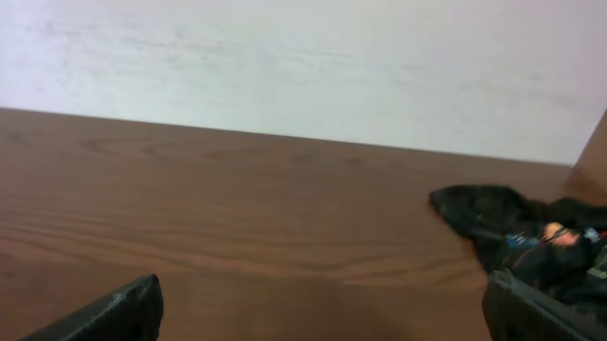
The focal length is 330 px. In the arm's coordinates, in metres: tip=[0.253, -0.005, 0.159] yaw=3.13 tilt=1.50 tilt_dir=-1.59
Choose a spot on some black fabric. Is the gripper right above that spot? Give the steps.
Black fabric: at (591, 273)
Going straight down, the gripper lands: below the picture
Gap right in the picture ≈ 0.306 m
Gap up in the picture ≈ 0.195 m
Picture right, in the arm's axes = (cos(yaw), sin(yaw)) = (cos(3.13), sin(3.13)) = (-1.000, 0.012)
Picture up, in the arm's axes = (-sin(yaw), cos(yaw)) = (-0.012, -1.000)
Move = gap right · picture right + gap up · picture up = 0.306 · (-1.000, 0.012) + 0.195 · (-0.012, -1.000) = (-0.308, -0.191) m
Goal = tip + move = (0.253, -0.005) + (-0.308, -0.191) = (-0.055, -0.196) m
Distance to move = √((-0.308)² + (-0.191)²) = 0.362 m
Lined up (within 0.02 m)? 0.362 ≥ 0.02, so no
